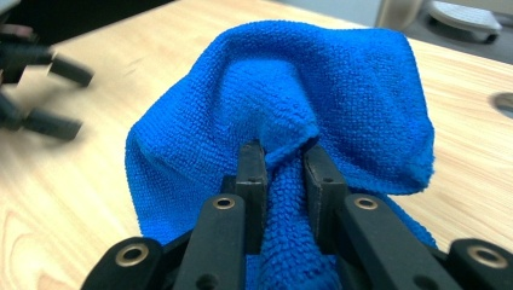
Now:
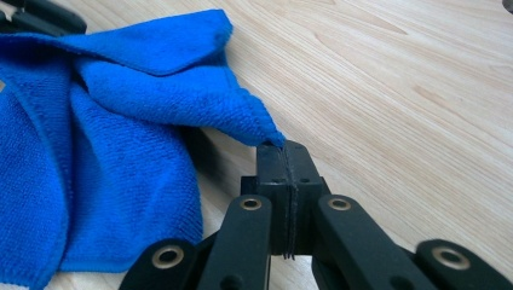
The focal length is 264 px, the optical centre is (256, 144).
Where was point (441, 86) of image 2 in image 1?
[462, 192]
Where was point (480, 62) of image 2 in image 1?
[490, 164]
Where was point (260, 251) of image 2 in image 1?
on the gripper
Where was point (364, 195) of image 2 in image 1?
out of view
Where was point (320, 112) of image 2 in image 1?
hidden
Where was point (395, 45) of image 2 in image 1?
hidden
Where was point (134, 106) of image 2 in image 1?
hidden
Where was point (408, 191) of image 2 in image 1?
out of view
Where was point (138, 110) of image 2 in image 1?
hidden
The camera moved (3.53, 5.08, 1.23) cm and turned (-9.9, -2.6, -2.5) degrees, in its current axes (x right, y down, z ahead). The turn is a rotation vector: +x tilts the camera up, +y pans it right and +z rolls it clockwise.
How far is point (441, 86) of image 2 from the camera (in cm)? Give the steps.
Match in image 1: (462, 192)
Lens distortion: small
With the camera's turn undone = (462, 192) rotated by (9.9, 2.6, 2.5) degrees = (476, 156)
Disparity in y = 156 - 86 = 70 px
Pixels from centre = 156 - 144 = 12 px
Depth = (focal length * move down - pixels from centre * move ahead) / disparity = (264 * 5.08 - 12 * 1.23) / 70 = (1341.12 - 14.76) / 70 = 1326.36 / 70 = 18.9 cm
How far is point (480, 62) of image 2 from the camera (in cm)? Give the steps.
Match in image 1: (490, 164)
Lens distortion: small
With the camera's turn undone = (490, 164) rotated by (9.9, 2.6, 2.5) degrees = (512, 129)
Disparity in y = 129 - 62 = 67 px
Pixels from centre = 129 - 144 = -15 px
Depth = (focal length * move down - pixels from centre * move ahead) / disparity = (264 * 5.08 - (-15) * 1.23) / 67 = (1341.12 - (-18.45)) / 67 = 1359.57 / 67 = 20.3 cm
